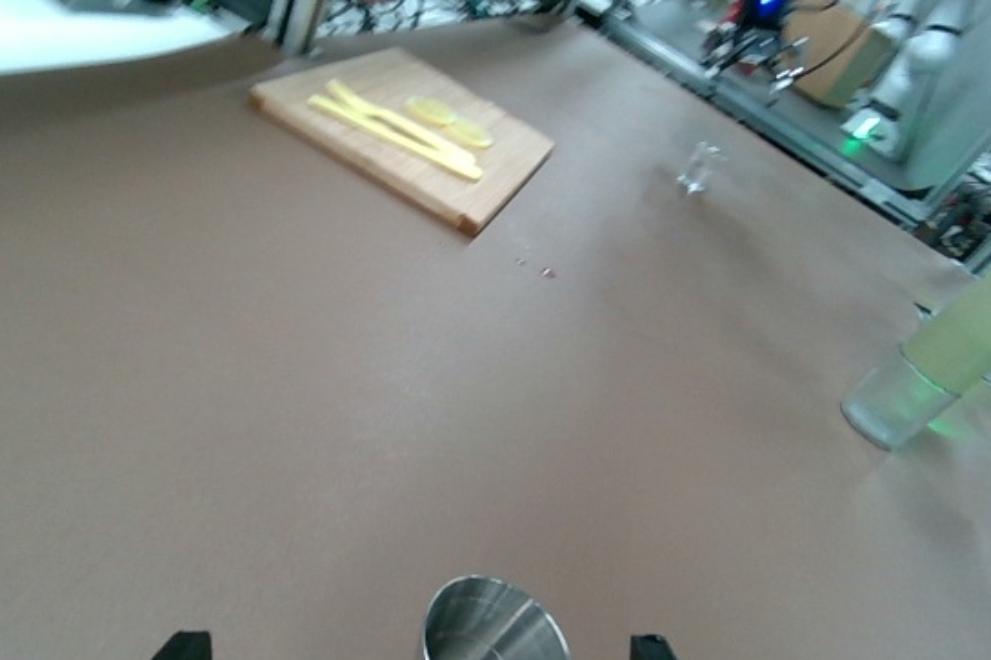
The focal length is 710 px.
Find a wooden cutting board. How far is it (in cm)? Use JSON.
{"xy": [386, 77], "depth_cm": 79.0}
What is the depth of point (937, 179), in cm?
227.8
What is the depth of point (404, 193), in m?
0.628
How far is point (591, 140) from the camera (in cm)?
103.1
